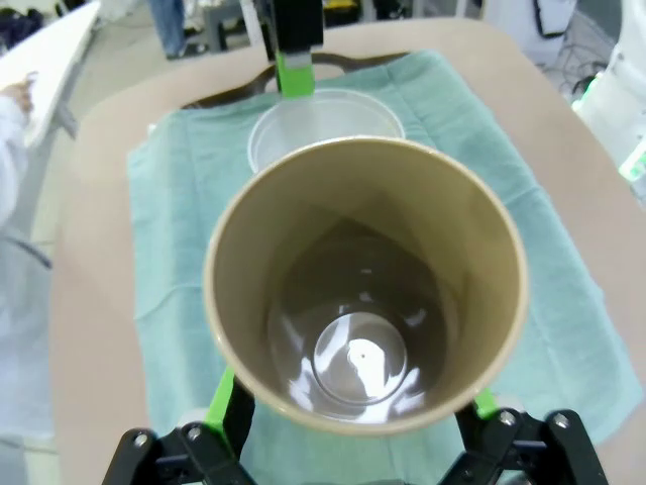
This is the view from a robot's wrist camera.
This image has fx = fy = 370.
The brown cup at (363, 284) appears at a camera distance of 0.157m.
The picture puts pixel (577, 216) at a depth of 0.279m.
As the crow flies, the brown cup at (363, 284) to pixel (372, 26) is 0.419m.
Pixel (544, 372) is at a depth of 0.213m.
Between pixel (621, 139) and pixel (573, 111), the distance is 0.179m.
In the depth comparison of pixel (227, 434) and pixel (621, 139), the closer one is pixel (227, 434).
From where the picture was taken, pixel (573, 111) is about 0.343m away.
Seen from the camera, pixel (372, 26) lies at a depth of 0.431m.
